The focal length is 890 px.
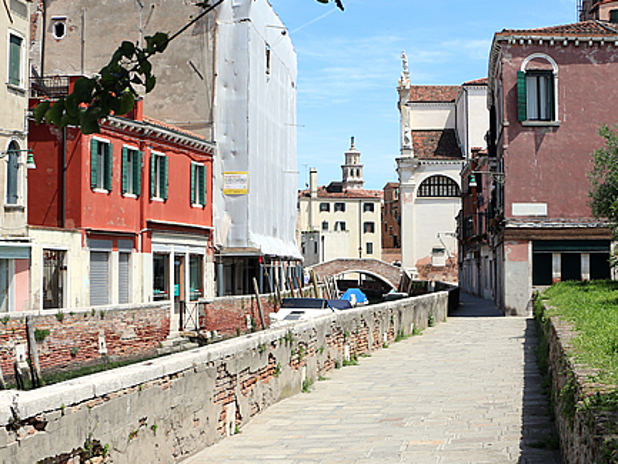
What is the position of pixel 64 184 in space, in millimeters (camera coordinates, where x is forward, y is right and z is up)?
(27682, -7306, 1425)

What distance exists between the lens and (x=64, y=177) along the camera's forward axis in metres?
27.6

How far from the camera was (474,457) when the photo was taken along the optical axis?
26.6ft

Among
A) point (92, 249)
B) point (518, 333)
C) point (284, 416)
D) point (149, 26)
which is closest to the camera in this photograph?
point (284, 416)

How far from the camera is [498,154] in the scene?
1358 inches

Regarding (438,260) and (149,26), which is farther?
(438,260)

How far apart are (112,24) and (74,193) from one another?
1115cm

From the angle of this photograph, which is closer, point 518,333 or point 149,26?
point 518,333

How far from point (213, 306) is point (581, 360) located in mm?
21398

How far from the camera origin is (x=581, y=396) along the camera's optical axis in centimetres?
539

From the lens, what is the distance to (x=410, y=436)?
30.2 ft

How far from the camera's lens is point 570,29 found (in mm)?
31957

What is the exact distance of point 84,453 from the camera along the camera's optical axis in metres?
6.43

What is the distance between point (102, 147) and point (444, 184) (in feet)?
134

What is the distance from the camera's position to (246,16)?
3783 centimetres

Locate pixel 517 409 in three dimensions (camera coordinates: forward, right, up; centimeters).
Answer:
(1073, 254, -216)

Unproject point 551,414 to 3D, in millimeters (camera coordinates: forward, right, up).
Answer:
(10016, 2769, -2085)

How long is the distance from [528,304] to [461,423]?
22901mm

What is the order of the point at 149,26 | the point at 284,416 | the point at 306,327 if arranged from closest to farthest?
the point at 284,416 → the point at 306,327 → the point at 149,26

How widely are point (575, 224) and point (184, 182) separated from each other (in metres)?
14.8

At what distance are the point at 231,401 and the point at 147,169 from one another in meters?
22.6

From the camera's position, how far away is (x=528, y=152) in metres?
32.1

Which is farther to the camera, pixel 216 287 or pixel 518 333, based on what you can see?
pixel 216 287
